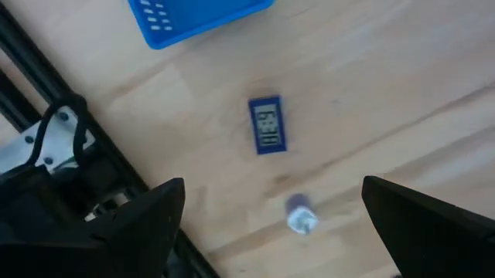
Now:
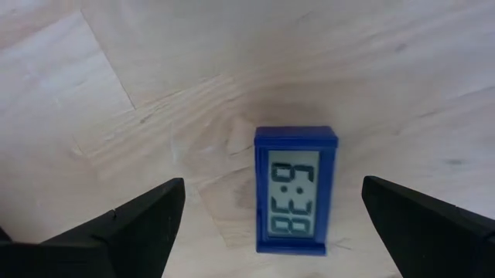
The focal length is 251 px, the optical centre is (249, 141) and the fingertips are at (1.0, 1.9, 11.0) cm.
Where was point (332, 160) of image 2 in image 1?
[280, 106]
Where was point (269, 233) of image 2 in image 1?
[261, 145]
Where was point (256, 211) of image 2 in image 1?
[254, 136]
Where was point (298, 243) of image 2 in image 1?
[274, 147]
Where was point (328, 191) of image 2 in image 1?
[281, 121]
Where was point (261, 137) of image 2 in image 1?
[250, 101]
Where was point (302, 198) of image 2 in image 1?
[272, 125]
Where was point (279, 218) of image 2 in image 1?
[264, 137]
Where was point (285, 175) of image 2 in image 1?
[263, 117]
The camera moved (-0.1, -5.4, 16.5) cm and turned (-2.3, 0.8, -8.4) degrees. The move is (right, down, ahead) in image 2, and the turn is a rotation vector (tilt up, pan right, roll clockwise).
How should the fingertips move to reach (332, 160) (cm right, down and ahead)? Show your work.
Match in image 1: (280, 106)
Lens distortion: small
Without the rotation = (280, 106) rotated by (2.3, -0.8, 8.4) degrees = (282, 100)
Parallax in y = 100 − 160 = -60 px
Pixels from centre = 100 − 141 = -41 px
Depth = (focal length × move down − pixels from centre × move ahead) ÷ parallax = (251 × (-5.4) − (-41) × 16.5) ÷ (-60) = (-1355.4 − (-676.5)) ÷ (-60) = -678.9 ÷ (-60) = 11.3 cm
Right of the camera = (x − centre x) × depth ÷ focal length = (332 − 249) × 11.3 ÷ 251 = 3.7 cm
Down from the camera = (y − centre y) × depth ÷ focal length = (160 − 141) × 11.3 ÷ 251 = 0.9 cm
From the fingertips = (right, down, depth) − fingertips = (3.7, 0.9, 11.3) − (1.0, 1.9, 11.0) = (2.7, -1.0, 0.3) cm
If I closed now, would that point be between the fingertips? maybe
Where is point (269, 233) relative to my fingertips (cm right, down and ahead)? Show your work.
Match in image 1: (261, 145)
Lens distortion: small
Without the rotation = (261, 145) rotated by (2.3, -0.8, 8.4) degrees = (258, 136)
Parallax in y = 136 − 233 = -97 px
Pixels from centre = 136 − 141 = -5 px
Depth = (focal length × move down − pixels from centre × move ahead) ÷ parallax = (251 × (-5.4) − (-5) × 16.5) ÷ (-97) = (-1355.4 − (-82.5)) ÷ (-97) = -1272.9 ÷ (-97) = 13.1 cm
Right of the camera = (x − centre x) × depth ÷ focal length = (269 − 249) × 13.1 ÷ 251 = 1.0 cm
Down from the camera = (y − centre y) × depth ÷ focal length = (233 − 141) × 13.1 ÷ 251 = 4.8 cm
From the fingertips = (right, down, depth) − fingertips = (1.0, 4.8, 13.1) − (1.0, 1.9, 11.0) = (0.0, 2.9, 2.1) cm
If I closed now, would that point be between the fingertips? no
